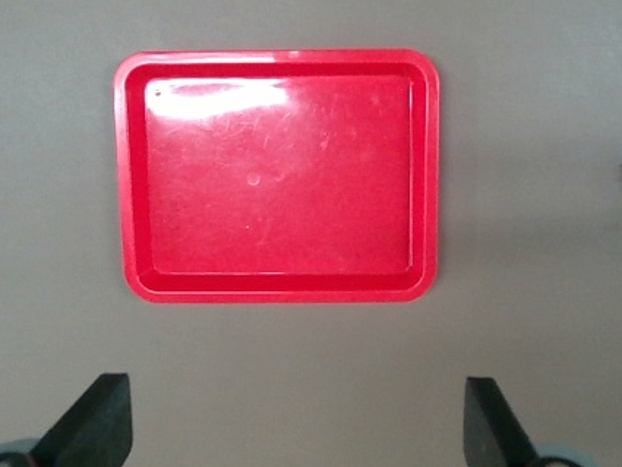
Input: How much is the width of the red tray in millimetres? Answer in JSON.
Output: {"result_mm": 333}
